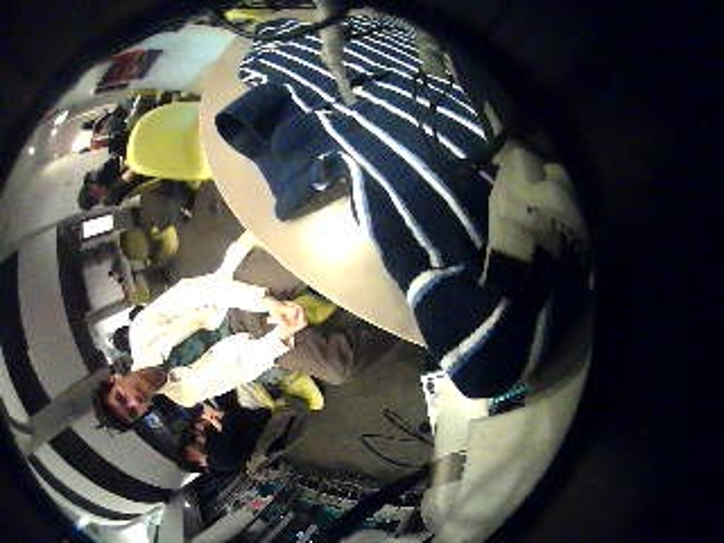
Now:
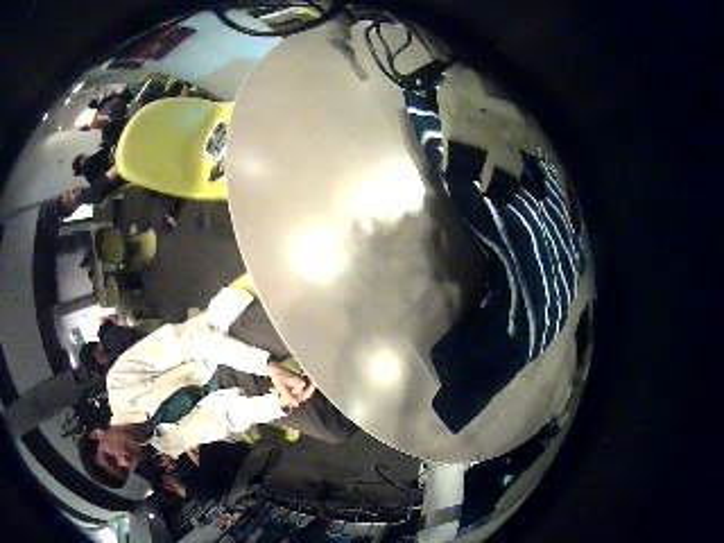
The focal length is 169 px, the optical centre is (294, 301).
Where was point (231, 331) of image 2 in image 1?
[235, 275]
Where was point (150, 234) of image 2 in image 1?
[170, 231]
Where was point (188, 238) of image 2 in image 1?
[205, 224]
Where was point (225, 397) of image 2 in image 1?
[235, 343]
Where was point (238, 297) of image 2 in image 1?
[240, 249]
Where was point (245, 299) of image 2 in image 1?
[245, 249]
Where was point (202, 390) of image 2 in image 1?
[213, 335]
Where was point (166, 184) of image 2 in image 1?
[174, 171]
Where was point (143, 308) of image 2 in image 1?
hidden
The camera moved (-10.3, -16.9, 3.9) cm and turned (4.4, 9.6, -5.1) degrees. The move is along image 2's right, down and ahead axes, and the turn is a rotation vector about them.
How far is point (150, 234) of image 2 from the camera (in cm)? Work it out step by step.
Same point in image 1: (170, 231)
Lens distortion: too large to triangulate
Depth by eye ≈ 169.4 cm
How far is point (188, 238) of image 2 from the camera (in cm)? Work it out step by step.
Same point in image 1: (205, 224)
Lens distortion: too large to triangulate
Depth by eye ≈ 139.5 cm
